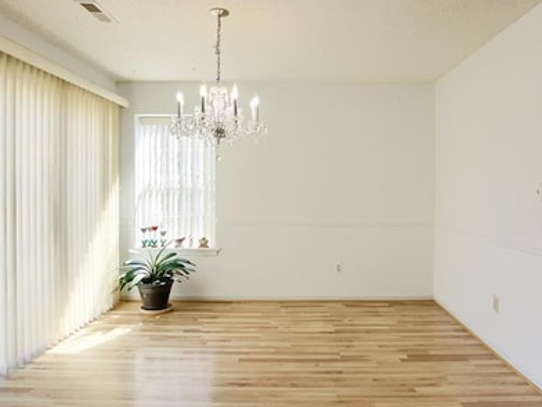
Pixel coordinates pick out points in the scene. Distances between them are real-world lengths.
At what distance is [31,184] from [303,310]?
2.93m

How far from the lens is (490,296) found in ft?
11.8

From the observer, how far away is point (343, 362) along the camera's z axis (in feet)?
11.1

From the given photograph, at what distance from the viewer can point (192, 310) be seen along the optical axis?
493 cm

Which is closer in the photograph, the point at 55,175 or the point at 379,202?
the point at 55,175

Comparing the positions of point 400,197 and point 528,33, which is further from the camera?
point 400,197

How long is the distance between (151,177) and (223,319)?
1.96 metres

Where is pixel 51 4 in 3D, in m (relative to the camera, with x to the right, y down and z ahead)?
(-1.46, -1.34, 2.95)

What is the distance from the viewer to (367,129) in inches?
202

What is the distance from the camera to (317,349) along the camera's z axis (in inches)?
145

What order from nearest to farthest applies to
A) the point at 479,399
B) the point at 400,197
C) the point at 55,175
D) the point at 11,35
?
the point at 479,399 → the point at 11,35 → the point at 55,175 → the point at 400,197

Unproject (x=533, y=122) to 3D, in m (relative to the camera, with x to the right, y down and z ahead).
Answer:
(1.83, -0.56, 2.84)

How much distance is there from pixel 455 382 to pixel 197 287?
3210 millimetres

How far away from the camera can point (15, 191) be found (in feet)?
11.2

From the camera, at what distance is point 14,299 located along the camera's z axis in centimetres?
341

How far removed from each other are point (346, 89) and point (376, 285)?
242cm

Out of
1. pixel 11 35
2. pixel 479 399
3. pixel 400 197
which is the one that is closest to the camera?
pixel 479 399

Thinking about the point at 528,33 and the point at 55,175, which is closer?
the point at 528,33

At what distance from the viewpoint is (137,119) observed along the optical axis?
5.34 meters

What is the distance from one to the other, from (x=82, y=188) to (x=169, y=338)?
171cm

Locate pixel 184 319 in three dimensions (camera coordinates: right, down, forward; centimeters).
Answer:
(-89, 121, 463)

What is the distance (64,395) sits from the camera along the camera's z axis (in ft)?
9.84

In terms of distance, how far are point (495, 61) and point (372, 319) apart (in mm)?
2735
